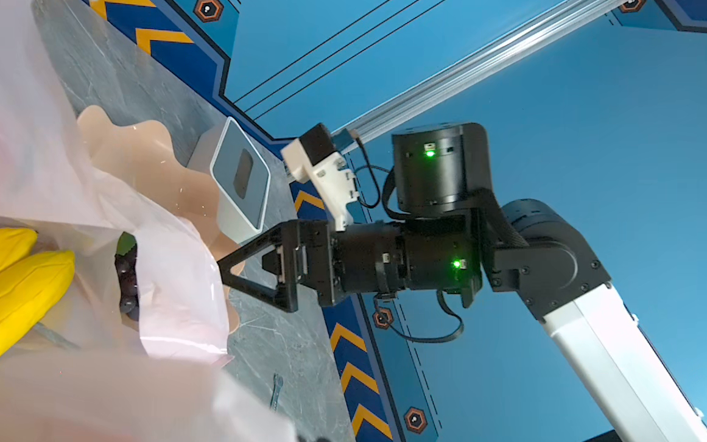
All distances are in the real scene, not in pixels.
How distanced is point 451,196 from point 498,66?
0.711 m

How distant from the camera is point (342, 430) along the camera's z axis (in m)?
0.739

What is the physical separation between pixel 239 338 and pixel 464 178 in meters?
0.382

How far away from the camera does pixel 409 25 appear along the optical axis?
0.793 metres

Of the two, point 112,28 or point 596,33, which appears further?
point 596,33

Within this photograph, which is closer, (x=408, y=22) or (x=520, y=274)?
(x=520, y=274)

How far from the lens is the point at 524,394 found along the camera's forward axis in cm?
76.1

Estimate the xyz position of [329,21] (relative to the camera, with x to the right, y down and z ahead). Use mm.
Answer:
(-48, -328, 726)

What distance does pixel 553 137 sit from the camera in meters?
0.861

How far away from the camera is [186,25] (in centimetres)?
64.2

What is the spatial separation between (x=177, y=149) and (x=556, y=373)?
0.729m

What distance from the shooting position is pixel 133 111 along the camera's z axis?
0.531 metres

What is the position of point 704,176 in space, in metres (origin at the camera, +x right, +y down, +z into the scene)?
(0.583, -0.069, 0.753)

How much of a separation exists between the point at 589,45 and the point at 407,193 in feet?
2.478

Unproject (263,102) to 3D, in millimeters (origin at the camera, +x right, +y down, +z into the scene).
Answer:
(-194, -231, 847)

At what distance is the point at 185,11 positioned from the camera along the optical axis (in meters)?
0.621

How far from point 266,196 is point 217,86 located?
251 millimetres

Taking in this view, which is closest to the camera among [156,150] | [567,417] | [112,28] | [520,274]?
[520,274]

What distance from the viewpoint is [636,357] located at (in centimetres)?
32.9

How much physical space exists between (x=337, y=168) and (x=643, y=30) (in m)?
0.788

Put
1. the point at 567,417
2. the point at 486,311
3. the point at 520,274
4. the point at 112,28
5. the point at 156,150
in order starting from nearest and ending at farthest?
the point at 520,274, the point at 156,150, the point at 112,28, the point at 567,417, the point at 486,311

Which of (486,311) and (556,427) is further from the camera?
(486,311)

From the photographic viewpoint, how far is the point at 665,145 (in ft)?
2.578
